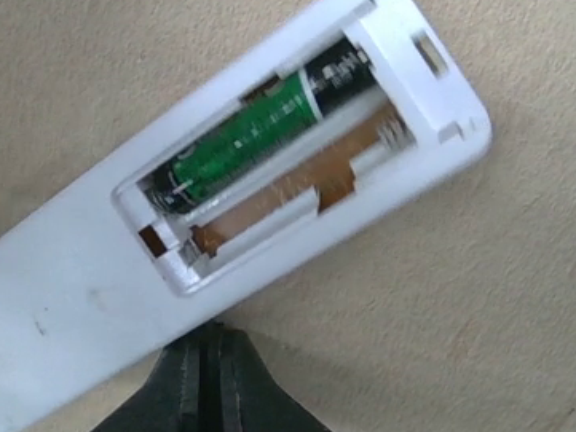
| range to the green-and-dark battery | 12 centimetres. |
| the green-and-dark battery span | 4 centimetres. |
